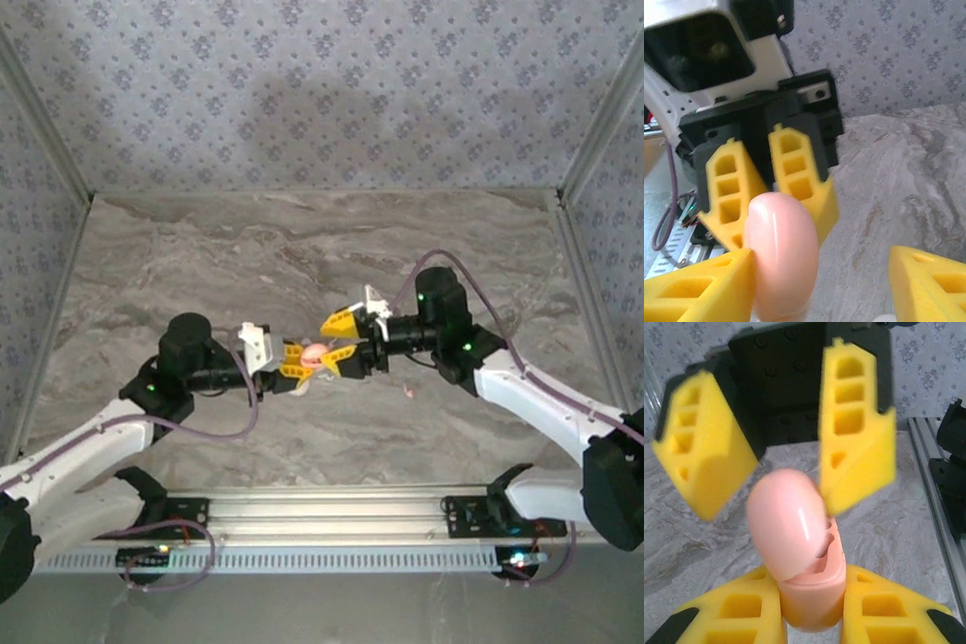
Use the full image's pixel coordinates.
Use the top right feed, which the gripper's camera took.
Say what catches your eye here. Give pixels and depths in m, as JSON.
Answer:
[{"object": "case", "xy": [780, 251], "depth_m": 0.083}]

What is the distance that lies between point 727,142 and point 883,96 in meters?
0.624

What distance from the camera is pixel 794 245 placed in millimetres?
85

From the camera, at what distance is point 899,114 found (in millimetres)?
636

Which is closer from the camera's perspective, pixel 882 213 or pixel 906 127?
pixel 882 213

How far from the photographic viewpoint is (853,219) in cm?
40.3

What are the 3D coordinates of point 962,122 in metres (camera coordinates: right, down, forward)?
(0.350, -0.086, 0.558)

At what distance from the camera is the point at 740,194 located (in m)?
0.126

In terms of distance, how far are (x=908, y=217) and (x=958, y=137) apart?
9.72 inches

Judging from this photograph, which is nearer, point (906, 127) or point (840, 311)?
point (840, 311)

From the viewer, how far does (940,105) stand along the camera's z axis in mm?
635

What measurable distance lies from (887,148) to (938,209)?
183 mm

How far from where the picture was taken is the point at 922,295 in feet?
0.208

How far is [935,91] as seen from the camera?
26.45 inches

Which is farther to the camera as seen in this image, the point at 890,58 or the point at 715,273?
the point at 890,58

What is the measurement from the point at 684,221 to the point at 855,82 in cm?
50.3

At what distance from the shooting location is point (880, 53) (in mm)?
625

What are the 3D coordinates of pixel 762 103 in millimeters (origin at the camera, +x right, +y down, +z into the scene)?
(-24, -32, 150)
